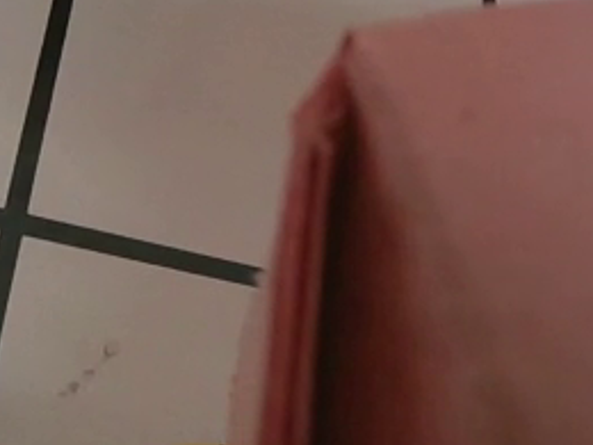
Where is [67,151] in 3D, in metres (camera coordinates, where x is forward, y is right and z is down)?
(0.160, -0.041, -0.013)

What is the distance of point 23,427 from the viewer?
141mm

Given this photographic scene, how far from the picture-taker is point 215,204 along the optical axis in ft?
0.555

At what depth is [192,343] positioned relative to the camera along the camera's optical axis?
0.518 feet

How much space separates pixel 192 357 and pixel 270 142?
1.84 inches

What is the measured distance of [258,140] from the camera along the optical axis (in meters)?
0.179

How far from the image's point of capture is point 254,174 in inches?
6.90

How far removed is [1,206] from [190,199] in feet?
0.114

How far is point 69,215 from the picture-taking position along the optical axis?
156mm

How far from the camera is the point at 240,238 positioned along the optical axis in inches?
6.66

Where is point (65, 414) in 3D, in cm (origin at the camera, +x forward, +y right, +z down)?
(14.5, -3.7, 3.1)

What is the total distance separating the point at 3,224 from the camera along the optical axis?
15.0 cm

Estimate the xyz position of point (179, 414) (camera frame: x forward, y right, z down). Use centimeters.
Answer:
(15.3, -2.0, 3.2)

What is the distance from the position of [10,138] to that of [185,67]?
0.039m

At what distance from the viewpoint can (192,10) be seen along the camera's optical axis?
183 mm
